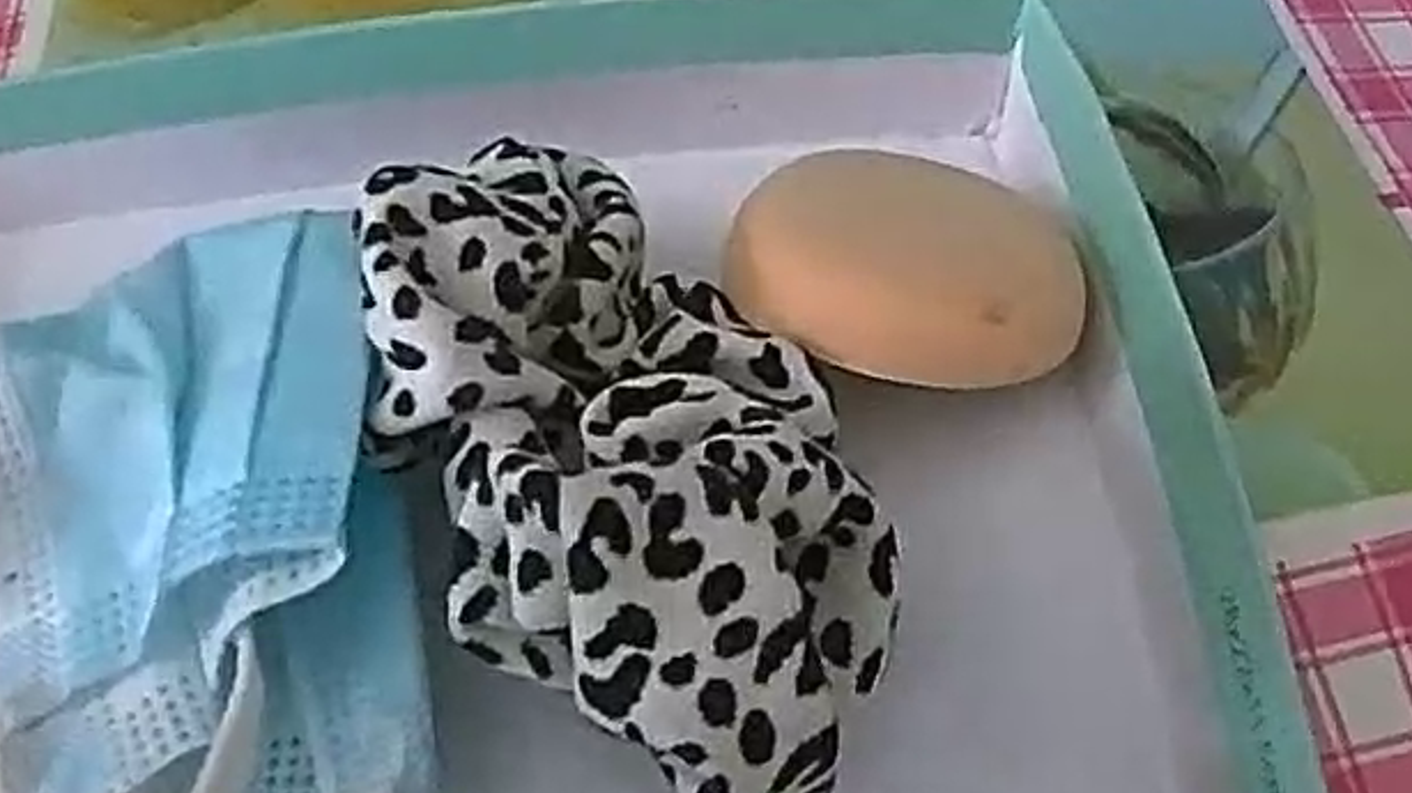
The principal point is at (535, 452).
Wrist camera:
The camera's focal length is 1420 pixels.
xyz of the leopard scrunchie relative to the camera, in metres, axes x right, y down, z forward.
(0.007, -0.005, 0.134)

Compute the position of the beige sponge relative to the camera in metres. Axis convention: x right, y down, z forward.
(0.043, -0.032, 0.170)

